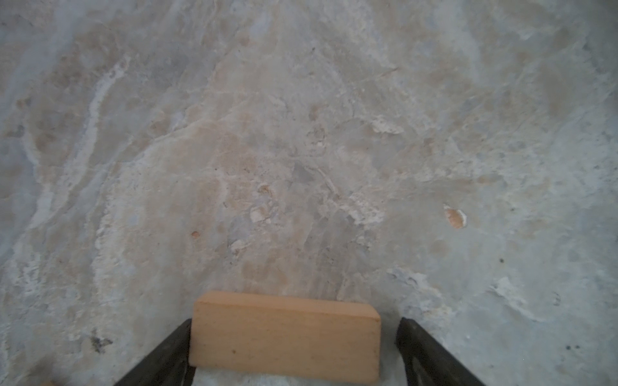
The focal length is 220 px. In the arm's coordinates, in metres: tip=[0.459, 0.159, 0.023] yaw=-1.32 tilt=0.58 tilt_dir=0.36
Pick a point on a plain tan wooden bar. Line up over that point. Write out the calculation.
Plain tan wooden bar: pixel (284, 335)
Going straight down, the gripper lands at: (295, 332)
Gap right in the picture ≈ -0.004 m
Gap up in the picture ≈ 0.005 m
Picture right, in the arm's axes = (cos(yaw), sin(yaw)) = (cos(-1.32), sin(-1.32)) = (0.248, -0.969)
Picture up, in the arm's axes = (-sin(yaw), cos(yaw)) = (0.969, 0.248)
Move = gap right × picture right + gap up × picture up = -0.004 × (0.248, -0.969) + 0.005 × (0.969, 0.248) = (0.004, 0.005) m
New position = tip + move = (0.459, 0.159) + (0.004, 0.005) = (0.463, 0.164) m
Distance to move = √(0.004² + 0.005²) = 0.006 m
Lined up already (within 0.02 m)? 0.006 < 0.02, so yes
